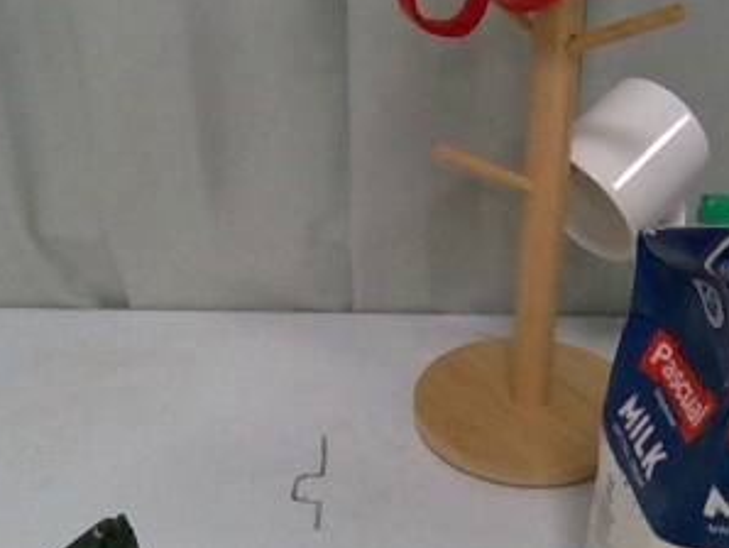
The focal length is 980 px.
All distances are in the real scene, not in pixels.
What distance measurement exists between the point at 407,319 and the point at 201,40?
0.704 ft

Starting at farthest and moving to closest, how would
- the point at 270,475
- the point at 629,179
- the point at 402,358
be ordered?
the point at 402,358
the point at 270,475
the point at 629,179

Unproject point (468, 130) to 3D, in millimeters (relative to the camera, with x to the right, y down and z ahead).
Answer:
(58, -78, 541)

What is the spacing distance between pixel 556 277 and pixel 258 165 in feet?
0.614

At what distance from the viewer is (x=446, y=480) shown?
0.492 m

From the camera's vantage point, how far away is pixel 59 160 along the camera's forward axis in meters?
0.574

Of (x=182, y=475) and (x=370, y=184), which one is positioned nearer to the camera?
(x=182, y=475)

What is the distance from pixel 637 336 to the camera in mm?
338

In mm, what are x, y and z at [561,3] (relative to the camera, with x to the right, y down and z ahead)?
(83, -113, 409)

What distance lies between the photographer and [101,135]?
55.4 centimetres

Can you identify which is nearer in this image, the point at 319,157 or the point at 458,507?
the point at 458,507

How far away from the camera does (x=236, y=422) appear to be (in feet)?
1.768

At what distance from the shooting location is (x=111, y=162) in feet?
1.849

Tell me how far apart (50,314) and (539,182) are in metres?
0.345

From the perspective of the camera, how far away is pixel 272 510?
47.8 centimetres

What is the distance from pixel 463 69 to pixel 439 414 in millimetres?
183

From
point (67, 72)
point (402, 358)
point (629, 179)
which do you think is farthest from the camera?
point (402, 358)

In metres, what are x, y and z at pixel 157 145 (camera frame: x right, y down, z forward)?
(-0.114, -0.071, 0.556)

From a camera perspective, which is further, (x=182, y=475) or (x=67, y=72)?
(x=67, y=72)

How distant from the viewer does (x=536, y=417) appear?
514 millimetres

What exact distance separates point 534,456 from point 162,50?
0.285 m

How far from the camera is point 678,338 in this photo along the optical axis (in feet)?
1.020

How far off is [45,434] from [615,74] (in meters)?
0.359
